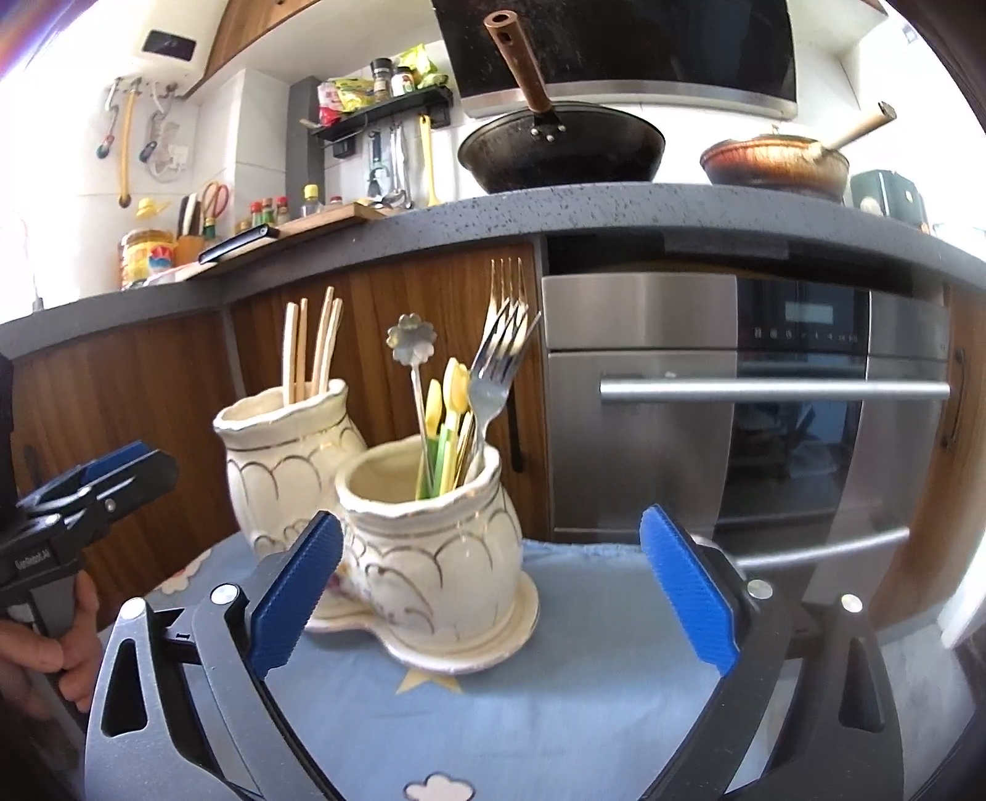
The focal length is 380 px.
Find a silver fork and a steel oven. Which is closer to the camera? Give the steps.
Silver fork: at (501, 352), depth ≈ 20.1 cm
Steel oven: at (775, 413), depth ≈ 33.1 cm
Compare the depths: 20.1 < 33.1
Closer to the camera: silver fork
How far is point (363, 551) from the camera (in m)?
0.153
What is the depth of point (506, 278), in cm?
36.8
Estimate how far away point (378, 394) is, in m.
0.447
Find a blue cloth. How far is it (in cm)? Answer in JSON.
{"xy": [586, 713], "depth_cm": 14.1}
